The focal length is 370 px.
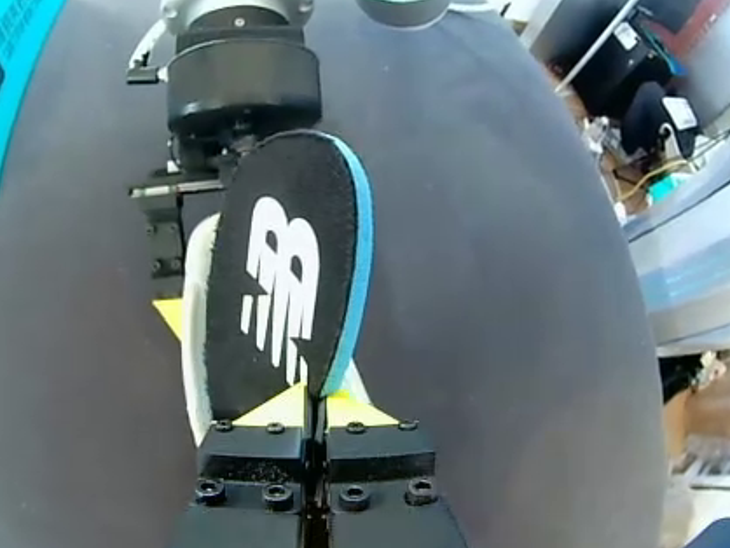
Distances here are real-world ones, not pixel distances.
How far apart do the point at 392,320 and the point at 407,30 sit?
13.25 inches

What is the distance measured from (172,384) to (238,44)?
8.22 inches

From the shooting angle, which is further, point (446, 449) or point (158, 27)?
point (446, 449)

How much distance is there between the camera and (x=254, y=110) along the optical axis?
0.124 m

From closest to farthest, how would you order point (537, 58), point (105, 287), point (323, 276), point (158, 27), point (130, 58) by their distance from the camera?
point (323, 276) → point (158, 27) → point (105, 287) → point (130, 58) → point (537, 58)

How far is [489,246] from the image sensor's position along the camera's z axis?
0.992 feet

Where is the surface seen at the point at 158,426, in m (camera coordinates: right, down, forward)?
(-0.134, 0.106, 0.205)

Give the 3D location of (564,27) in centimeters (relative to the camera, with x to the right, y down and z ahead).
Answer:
(107.2, -120.0, 136.3)

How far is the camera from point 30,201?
0.707 feet

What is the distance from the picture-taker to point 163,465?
0.198 metres

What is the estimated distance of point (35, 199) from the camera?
21.8 cm

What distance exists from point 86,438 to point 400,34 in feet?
1.628

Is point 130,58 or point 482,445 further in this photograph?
point 130,58

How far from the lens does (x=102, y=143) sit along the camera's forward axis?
24.6cm

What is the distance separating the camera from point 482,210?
0.311m

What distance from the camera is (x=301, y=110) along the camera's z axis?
13.5 centimetres

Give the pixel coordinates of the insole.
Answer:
(289, 278)

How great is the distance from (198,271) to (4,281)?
0.716 ft
